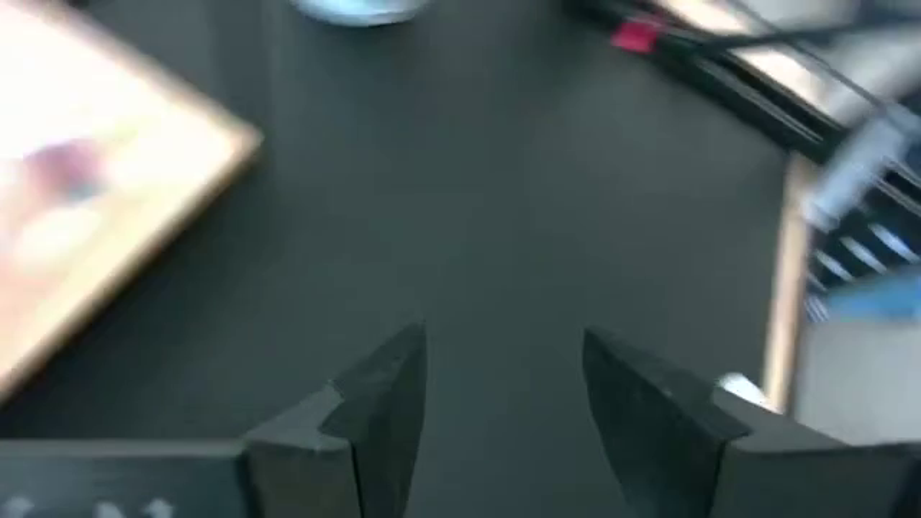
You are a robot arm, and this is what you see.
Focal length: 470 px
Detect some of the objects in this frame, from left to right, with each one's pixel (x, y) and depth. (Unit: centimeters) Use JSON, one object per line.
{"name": "white object", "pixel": [48, 239], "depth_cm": 26.7}
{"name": "pink object", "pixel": [71, 169], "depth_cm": 28.5}
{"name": "wooden tray", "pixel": [105, 154], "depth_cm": 29.4}

